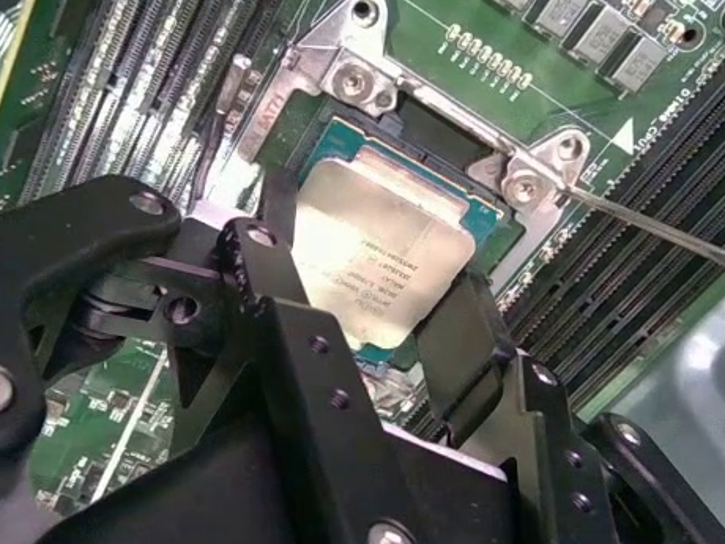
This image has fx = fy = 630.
The spot at (517, 495) is at a depth of 3.5 inches.
The segment joining the spot at (478, 429) and the cpu at (379, 245) has a length of 1.9 inches.
Relative to the camera, the cpu at (379, 245) sits at a depth of 5.6 inches.
The estimated depth of the spot at (520, 328) from the camera is 6.7 inches.
Of the pair the spot at (563, 355) and the spot at (284, 284), the one farther out is the spot at (563, 355).
From where the picture was taken, the spot at (478, 429) is about 4.6 inches away.
The depth of the spot at (7, 156) is 4.8 inches.
